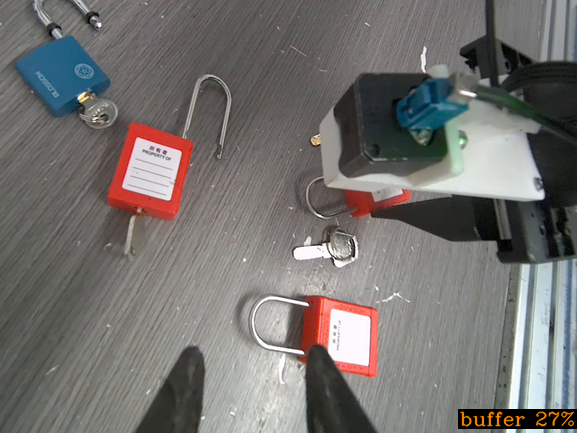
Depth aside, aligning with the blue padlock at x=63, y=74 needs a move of 0.11 m to the left and 0.05 m up.
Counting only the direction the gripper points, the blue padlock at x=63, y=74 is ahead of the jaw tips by 0.14 m.
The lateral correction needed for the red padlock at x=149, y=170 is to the left.
